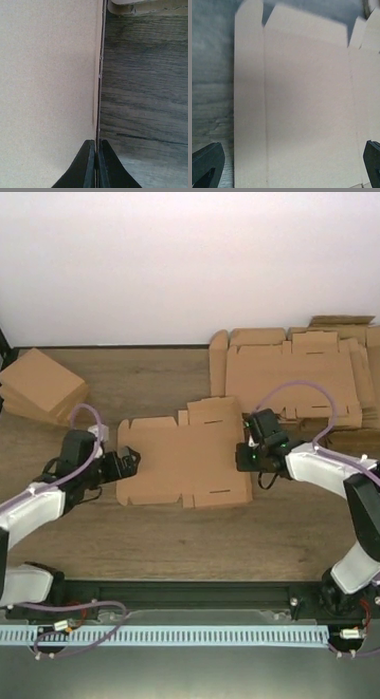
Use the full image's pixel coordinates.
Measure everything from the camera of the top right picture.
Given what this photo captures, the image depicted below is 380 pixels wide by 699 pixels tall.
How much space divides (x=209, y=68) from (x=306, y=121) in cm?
11.8

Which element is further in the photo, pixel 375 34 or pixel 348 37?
pixel 375 34

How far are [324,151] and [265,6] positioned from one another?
19.5 centimetres

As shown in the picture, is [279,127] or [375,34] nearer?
[279,127]

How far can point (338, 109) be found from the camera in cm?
20.9

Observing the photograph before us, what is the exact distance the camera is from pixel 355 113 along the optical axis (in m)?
0.221

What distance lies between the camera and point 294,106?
18.0 cm

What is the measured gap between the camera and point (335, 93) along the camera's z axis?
21.3 centimetres

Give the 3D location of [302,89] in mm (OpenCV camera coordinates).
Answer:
(21, -6, 191)

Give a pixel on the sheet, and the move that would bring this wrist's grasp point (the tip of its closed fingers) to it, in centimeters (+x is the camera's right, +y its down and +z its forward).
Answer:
(307,97), offset (2.2, -3.1, 9.6)

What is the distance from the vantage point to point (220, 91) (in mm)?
147

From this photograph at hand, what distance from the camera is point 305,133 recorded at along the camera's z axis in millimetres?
178

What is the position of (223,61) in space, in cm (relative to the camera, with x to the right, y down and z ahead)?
(-6.2, -3.2, 15.5)

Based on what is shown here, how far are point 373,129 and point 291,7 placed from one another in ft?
0.720

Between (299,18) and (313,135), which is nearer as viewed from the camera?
(313,135)

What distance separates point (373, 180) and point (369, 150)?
0.62 inches

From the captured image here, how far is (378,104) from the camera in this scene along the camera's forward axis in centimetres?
24.8

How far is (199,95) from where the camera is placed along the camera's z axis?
139 millimetres
